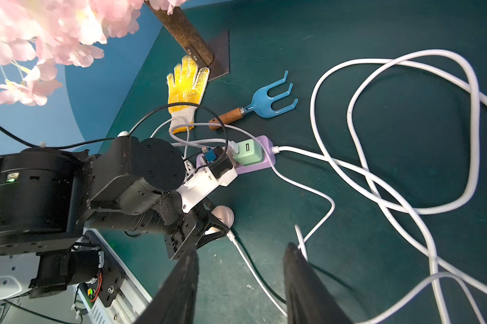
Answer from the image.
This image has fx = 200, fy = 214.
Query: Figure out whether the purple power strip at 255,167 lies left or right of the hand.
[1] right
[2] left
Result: 1
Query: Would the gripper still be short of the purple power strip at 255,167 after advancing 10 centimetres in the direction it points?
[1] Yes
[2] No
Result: 1
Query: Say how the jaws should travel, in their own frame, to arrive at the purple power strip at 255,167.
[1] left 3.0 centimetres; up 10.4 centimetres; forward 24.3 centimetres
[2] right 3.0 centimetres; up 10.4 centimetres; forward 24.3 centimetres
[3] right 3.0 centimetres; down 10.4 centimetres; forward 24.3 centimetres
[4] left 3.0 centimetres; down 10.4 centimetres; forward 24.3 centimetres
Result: 3
